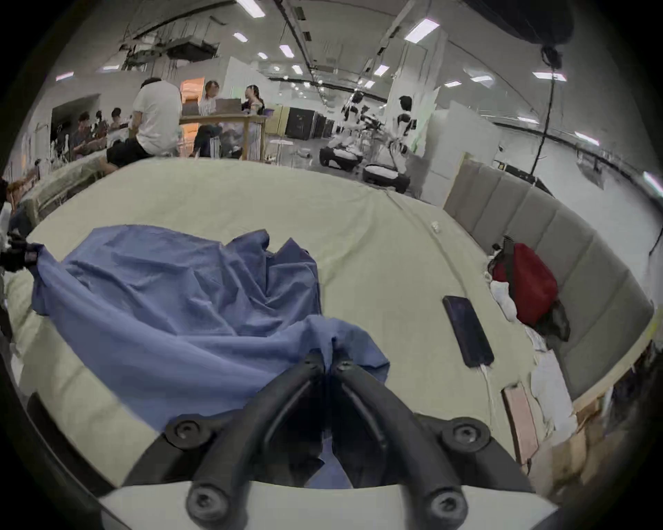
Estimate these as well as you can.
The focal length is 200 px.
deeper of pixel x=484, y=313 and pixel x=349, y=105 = pixel x=349, y=105
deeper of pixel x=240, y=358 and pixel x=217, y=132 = pixel x=217, y=132
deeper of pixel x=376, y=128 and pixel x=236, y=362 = pixel x=376, y=128
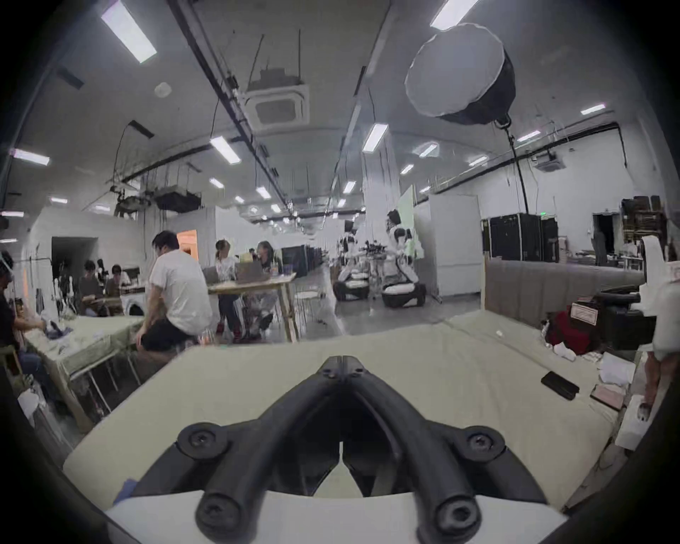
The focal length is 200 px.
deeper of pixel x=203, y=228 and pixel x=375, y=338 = pixel x=203, y=228
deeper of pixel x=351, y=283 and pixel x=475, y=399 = pixel x=351, y=283
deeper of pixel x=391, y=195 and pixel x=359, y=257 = pixel x=391, y=195
